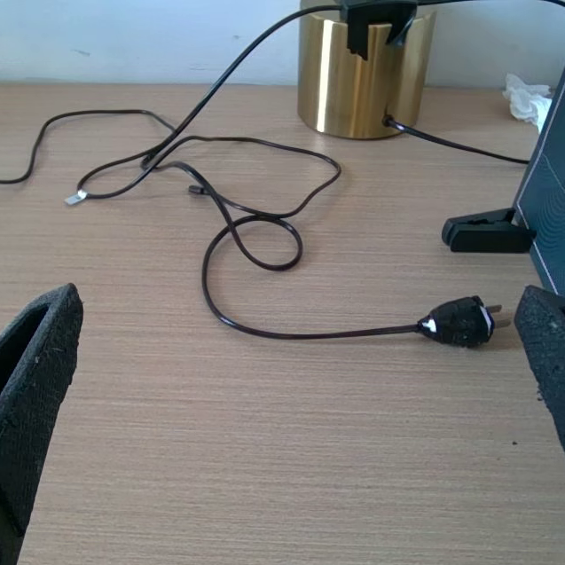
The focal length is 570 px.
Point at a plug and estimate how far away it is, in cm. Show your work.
Location: (459, 325)
Endpoints: (421, 333), (492, 316)
Apparent size = √((492 - 421)² + (333 - 316)²) = 73 px
Actual size ≈ 4.6 cm
Depth = focal length × actual size / apparent size = 570 × 4.6 / 73 = 35.9 cm
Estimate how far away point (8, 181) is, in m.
0.493
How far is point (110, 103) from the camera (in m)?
0.598
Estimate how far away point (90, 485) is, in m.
0.301
